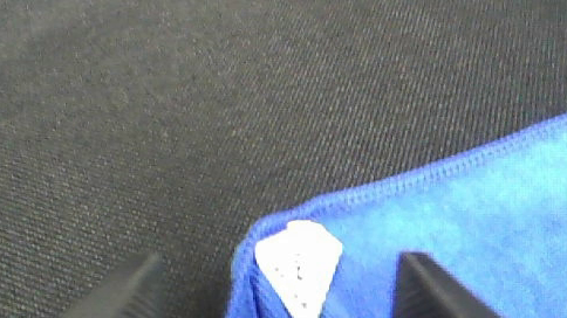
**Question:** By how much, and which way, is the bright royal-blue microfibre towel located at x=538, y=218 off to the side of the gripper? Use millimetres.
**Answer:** Right: 83 mm

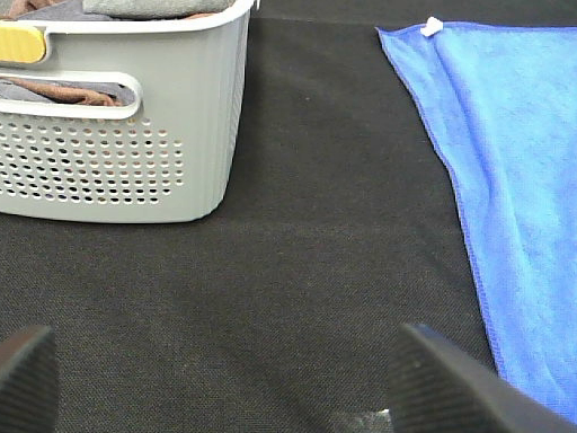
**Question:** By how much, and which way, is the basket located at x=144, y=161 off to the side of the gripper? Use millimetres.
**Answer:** Left: 55 mm

